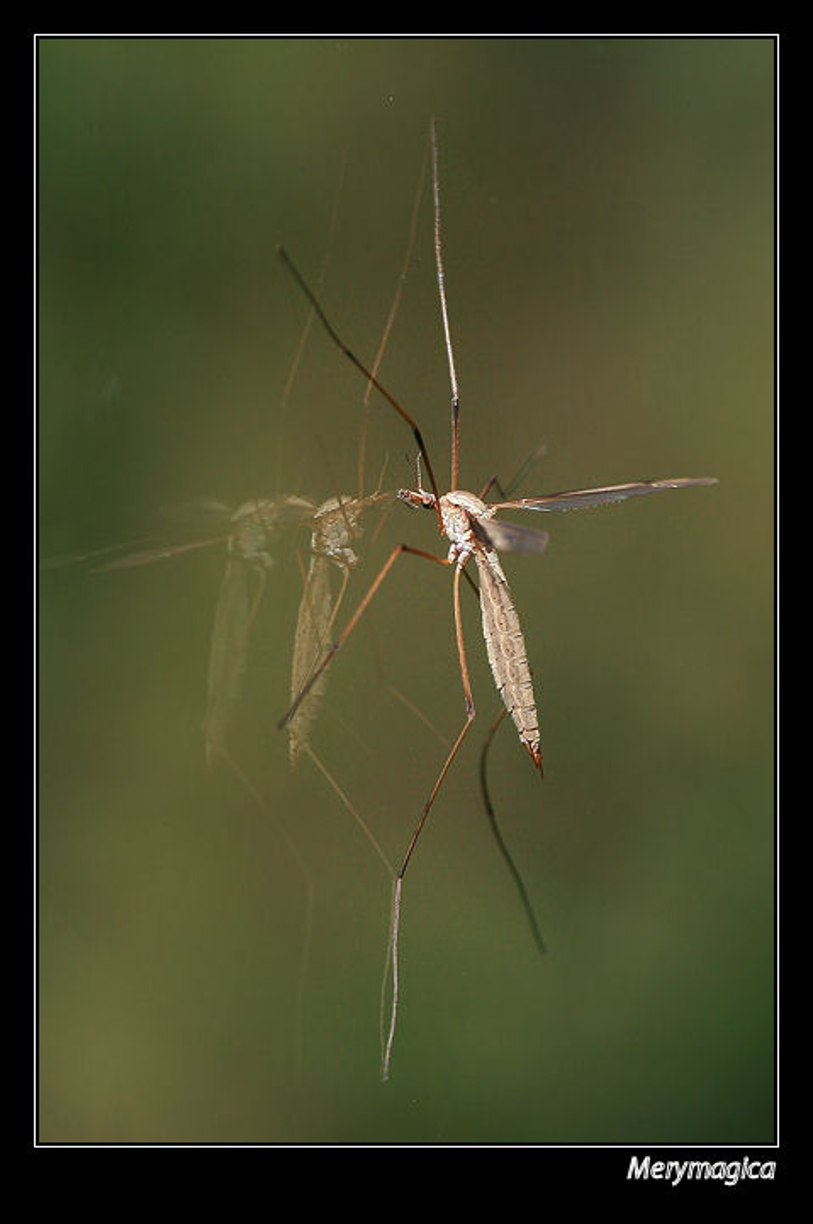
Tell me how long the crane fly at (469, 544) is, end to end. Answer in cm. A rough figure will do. Approx. 7cm.
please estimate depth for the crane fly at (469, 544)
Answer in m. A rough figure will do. Approx. 0.12m.
